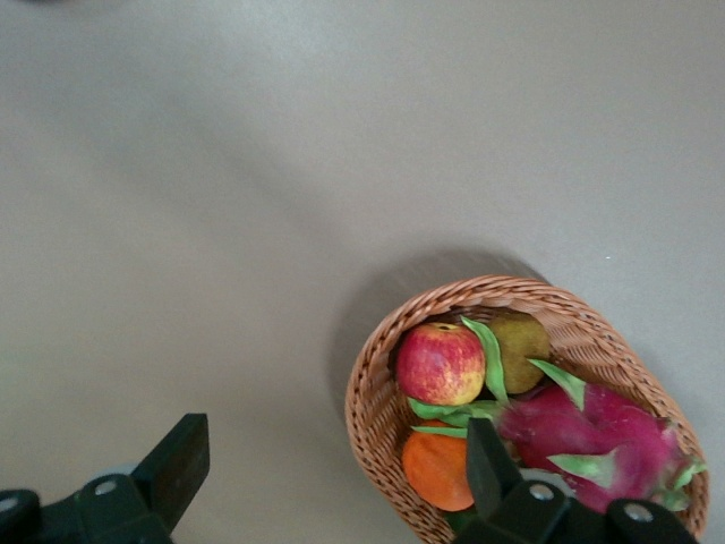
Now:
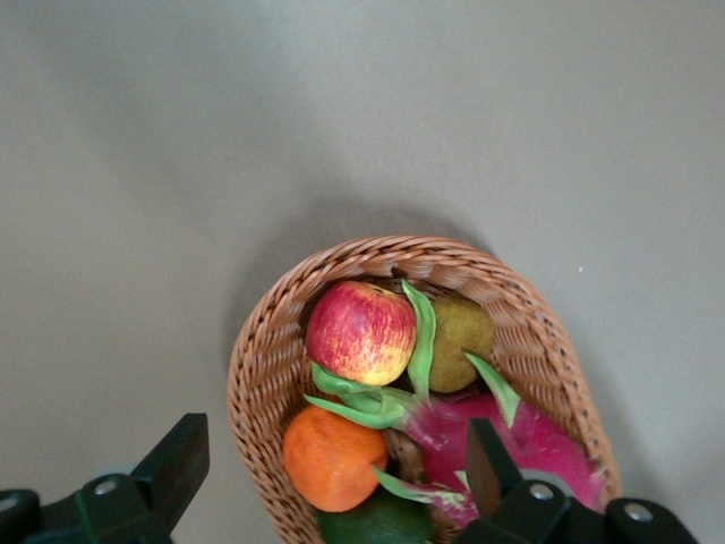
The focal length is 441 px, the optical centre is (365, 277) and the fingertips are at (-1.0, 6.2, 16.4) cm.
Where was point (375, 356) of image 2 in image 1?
[457, 383]
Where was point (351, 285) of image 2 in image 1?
[422, 330]
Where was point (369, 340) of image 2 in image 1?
[450, 372]
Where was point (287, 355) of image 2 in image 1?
[384, 394]
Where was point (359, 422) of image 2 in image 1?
[459, 436]
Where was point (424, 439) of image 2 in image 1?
[515, 435]
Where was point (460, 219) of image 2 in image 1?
[493, 246]
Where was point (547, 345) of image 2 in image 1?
[595, 335]
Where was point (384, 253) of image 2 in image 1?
[442, 300]
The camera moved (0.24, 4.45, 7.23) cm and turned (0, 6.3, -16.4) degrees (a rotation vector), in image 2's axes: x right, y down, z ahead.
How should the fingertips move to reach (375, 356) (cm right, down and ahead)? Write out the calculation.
In image 1: (457, 383)
Lens distortion: small
With the camera's turn undone = (457, 383) rotated by (0, -6.3, 16.4) degrees = (375, 396)
Parallax in y = 396 − 356 = 40 px
Pixels from centre = 396 − 277 = 119 px
Depth = (focal length × move down − pixels from centre × move ahead) / parallax = (441 × 4.45 − 119 × 7.23) / 40 = (1962.45 − 860.37) / 40 = 1102.08 / 40 = 27.6 cm
Right of the camera = (x − centre x) × depth / focal length = (375 − 365) × 27.6 / 441 = 0.6 cm
Down from the camera = (y − centre y) × depth / focal length = (356 − 277) × 27.6 / 441 = 4.9 cm
From the fingertips = (right, down, depth) − fingertips = (0.6, 4.9, 27.6) − (-1.0, 6.2, 16.4) = (1.6, -1.3, 11.2) cm
Between the fingers? no
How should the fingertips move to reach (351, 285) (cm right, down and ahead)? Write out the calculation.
In image 1: (422, 330)
Lens distortion: small
With the camera's turn undone = (422, 330) rotated by (0, -6.3, 16.4) degrees = (357, 337)
Parallax in y = 337 − 285 = 52 px
Pixels from centre = 337 − 277 = 60 px
Depth = (focal length × move down − pixels from centre × move ahead) / parallax = (441 × 4.45 − 60 × 7.23) / 52 = (1962.45 − 433.8) / 52 = 1528.65 / 52 = 29.4 cm
Right of the camera = (x − centre x) × depth / focal length = (351 − 365) × 29.4 / 441 = -0.9 cm
Down from the camera = (y − centre y) × depth / focal length = (285 − 277) × 29.4 / 441 = 0.5 cm
From the fingertips = (right, down, depth) − fingertips = (-0.9, 0.5, 29.4) − (-1.0, 6.2, 16.4) = (0.1, -5.7, 13.0) cm
Between the fingers? no
